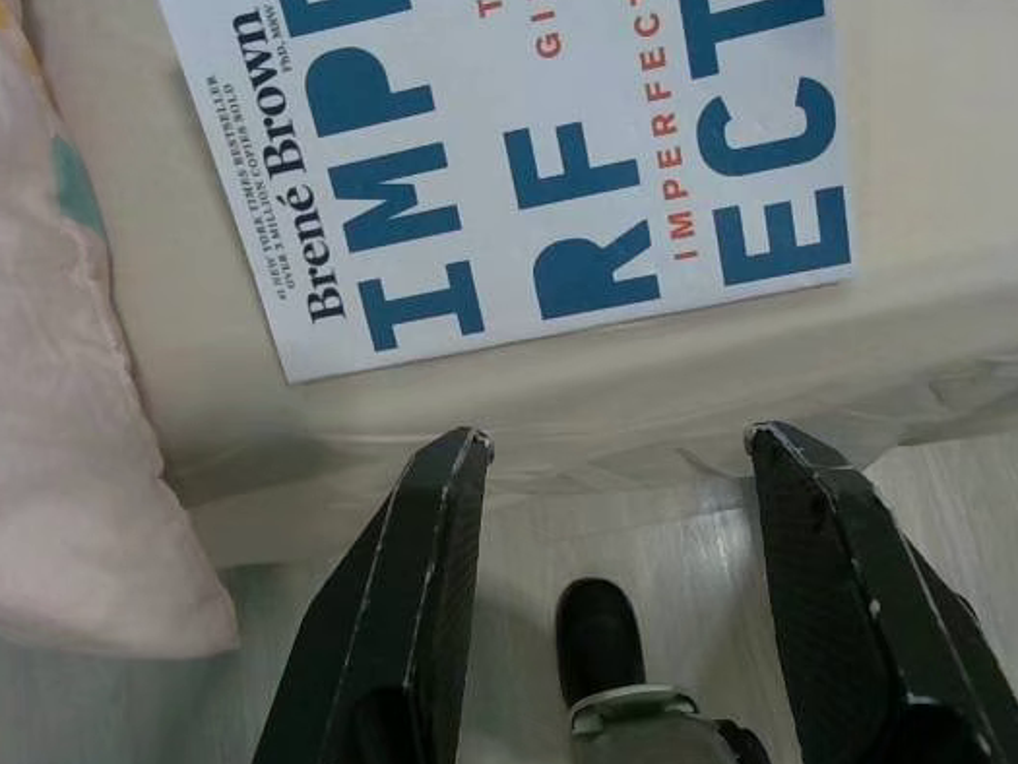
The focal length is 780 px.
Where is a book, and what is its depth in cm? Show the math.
Location: (499, 123)
Edges: (216, 162), (833, 48)
Apparent size = √((833 - 216)² + (162 - 48)²) = 627 px
Physical size ≈ 20.3 cm
Distance from the camera = focal length × physical size / apparent size = 780 × 20.3 / 627 = 25.3 cm
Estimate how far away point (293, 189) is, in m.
0.264
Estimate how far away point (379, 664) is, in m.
0.069
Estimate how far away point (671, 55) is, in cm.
24.6
